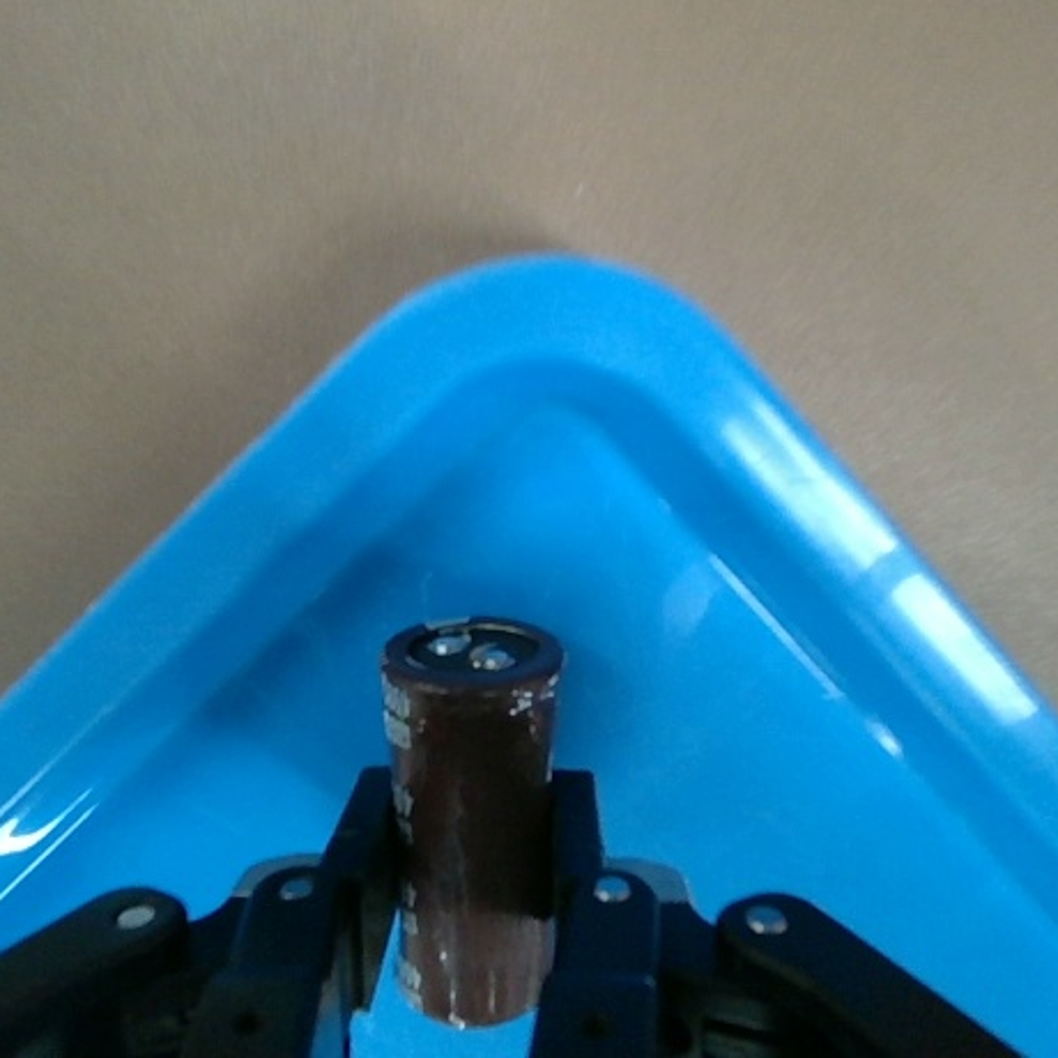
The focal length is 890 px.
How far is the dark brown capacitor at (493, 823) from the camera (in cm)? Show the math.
True span ~ 2.4 cm
Opposite edges: (399, 823), (550, 823)
Span in pixels = 550 - 399 = 151 px
Distance = focal length * true span / span in pixels = 890 * 2.4 / 151 = 14.1 cm
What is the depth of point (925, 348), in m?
0.154
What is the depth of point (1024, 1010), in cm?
18.4
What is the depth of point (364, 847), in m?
0.133
